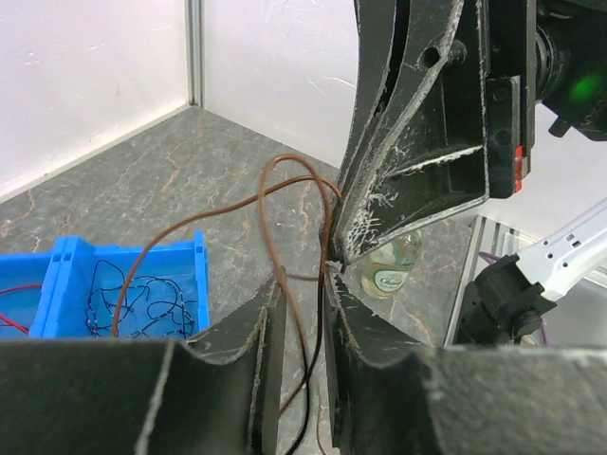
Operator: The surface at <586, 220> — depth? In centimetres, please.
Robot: The depth is 42.6 cm.
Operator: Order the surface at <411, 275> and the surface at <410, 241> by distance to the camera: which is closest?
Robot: The surface at <410, 241> is in front.
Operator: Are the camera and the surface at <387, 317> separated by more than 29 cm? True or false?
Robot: True.
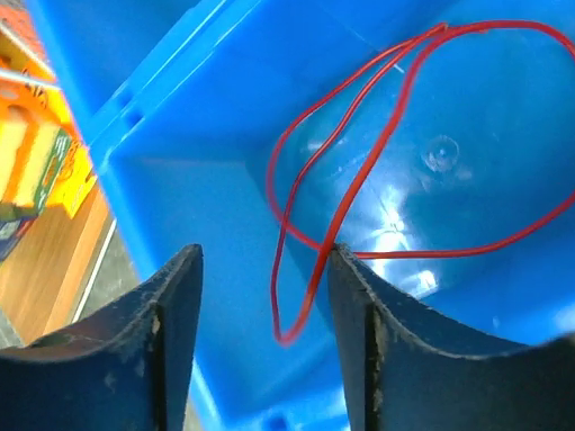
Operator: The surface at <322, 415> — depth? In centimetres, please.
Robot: The depth is 15.8 cm.
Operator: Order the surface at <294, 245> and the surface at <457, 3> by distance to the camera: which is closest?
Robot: The surface at <457, 3> is in front.
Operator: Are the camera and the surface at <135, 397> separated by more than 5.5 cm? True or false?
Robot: True.
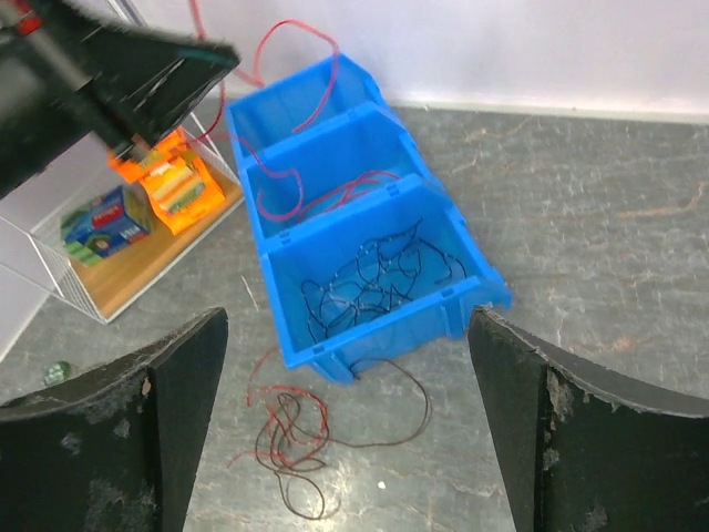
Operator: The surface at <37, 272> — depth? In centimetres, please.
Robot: The depth is 75.6 cm.
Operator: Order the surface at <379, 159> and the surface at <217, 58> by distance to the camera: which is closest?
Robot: The surface at <217, 58> is in front.
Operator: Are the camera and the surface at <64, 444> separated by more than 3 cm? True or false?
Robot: True.
